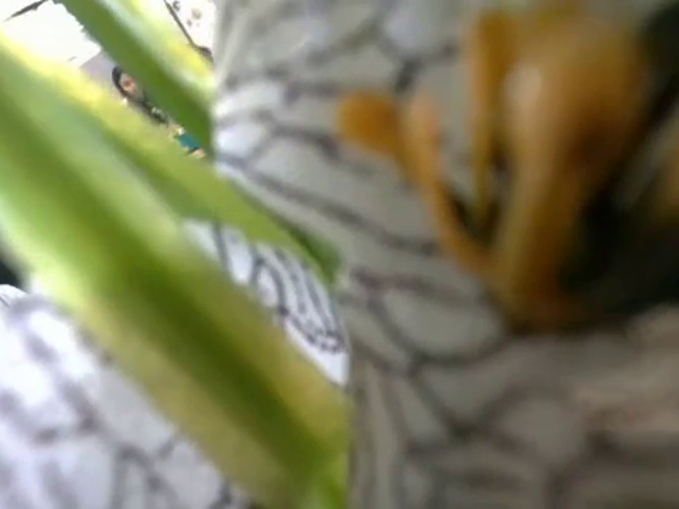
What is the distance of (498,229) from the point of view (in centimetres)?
5.1

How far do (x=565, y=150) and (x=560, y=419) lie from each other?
28 mm

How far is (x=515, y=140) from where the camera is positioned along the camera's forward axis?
49mm

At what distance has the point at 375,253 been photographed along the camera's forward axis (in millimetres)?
57

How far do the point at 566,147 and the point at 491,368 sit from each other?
25mm

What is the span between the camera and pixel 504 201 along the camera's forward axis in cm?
5.0

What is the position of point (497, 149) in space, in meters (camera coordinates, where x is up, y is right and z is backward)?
(0.012, 0.017, -0.050)

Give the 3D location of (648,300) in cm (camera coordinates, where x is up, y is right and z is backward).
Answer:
(-0.5, 3.1, -4.5)

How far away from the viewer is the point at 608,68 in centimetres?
4.5

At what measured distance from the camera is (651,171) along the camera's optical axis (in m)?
0.045

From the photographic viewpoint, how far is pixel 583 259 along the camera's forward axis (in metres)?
0.048

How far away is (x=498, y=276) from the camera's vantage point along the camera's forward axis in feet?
0.167

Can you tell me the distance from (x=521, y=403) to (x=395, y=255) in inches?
0.85

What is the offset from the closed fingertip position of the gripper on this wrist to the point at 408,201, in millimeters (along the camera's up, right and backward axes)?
(26, -5, 54)

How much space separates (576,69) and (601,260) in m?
0.020

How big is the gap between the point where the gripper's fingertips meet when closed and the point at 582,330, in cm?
6.5

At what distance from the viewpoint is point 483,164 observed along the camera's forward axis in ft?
0.166

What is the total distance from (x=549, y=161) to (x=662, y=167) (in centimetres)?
1.1

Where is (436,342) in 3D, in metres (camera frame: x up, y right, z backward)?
(-0.010, 0.011, -0.053)
